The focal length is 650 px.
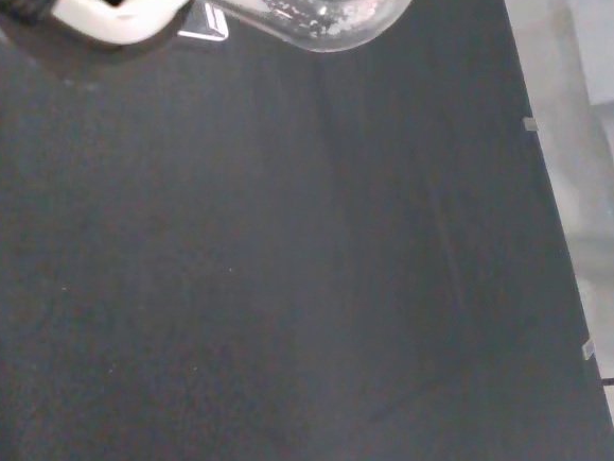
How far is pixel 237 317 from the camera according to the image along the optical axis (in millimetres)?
380

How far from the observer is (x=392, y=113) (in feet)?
1.859

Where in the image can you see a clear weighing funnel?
(334, 1)

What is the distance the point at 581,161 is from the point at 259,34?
83.5 centimetres

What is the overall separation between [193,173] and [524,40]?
3.016ft

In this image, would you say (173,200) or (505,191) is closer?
(173,200)

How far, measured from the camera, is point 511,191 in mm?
732

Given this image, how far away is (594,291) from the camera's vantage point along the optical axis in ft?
3.792

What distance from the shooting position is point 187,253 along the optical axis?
36.1 cm

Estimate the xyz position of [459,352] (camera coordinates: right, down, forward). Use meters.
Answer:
(0.134, 0.107, 0.572)

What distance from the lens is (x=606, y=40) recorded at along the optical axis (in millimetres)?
1045

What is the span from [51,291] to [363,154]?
11.26 inches

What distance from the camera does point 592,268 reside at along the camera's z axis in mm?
1150

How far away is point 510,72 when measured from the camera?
807 mm

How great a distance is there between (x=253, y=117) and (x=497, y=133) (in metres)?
0.401

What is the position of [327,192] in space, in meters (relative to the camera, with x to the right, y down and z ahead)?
(0.015, -0.028, 0.471)

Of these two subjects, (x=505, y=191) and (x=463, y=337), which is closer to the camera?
(x=463, y=337)

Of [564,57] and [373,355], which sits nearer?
[373,355]
